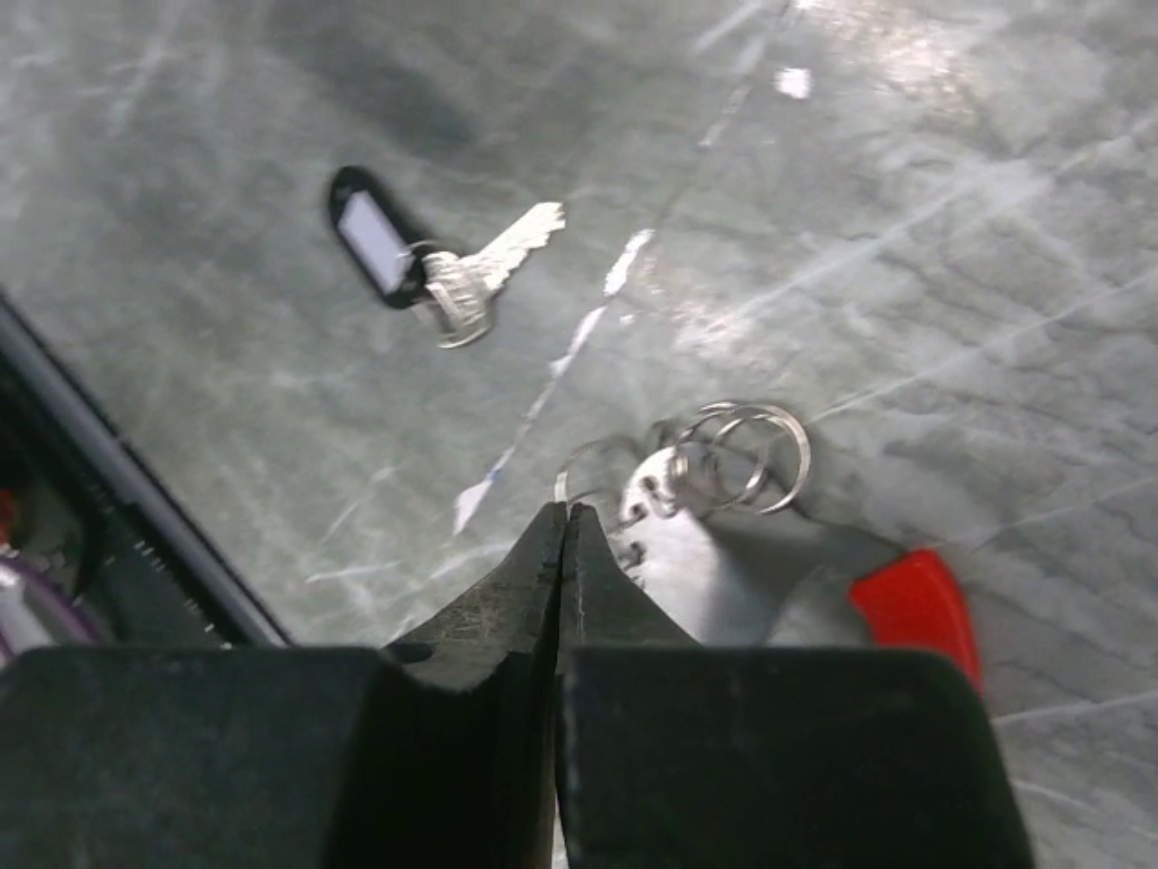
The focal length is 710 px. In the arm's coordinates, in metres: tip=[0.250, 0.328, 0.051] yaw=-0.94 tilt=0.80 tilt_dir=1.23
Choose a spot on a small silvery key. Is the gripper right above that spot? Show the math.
Small silvery key: pixel (411, 270)
Spot straight below the gripper: (648, 473)
Error right in the image ≈ -0.066 m
Error up in the image ≈ 0.050 m
Image right, in the arm's axes = (cos(yaw), sin(yaw)) = (cos(-0.94), sin(-0.94)) = (0.590, -0.808)
Image up, in the arm's axes = (-sin(yaw), cos(yaw)) = (0.808, 0.590)
Move = error right * image right + error up * image up = -0.066 * (0.590, -0.808) + 0.050 * (0.808, 0.590) = (0.001, 0.083) m
Target = tip + move = (0.250, 0.328) + (0.001, 0.083) = (0.251, 0.411) m
Length of the move = sqrt(0.001^2 + 0.083^2) = 0.083 m
Lined up (within 0.02 m)? 0.083 >= 0.02, so no
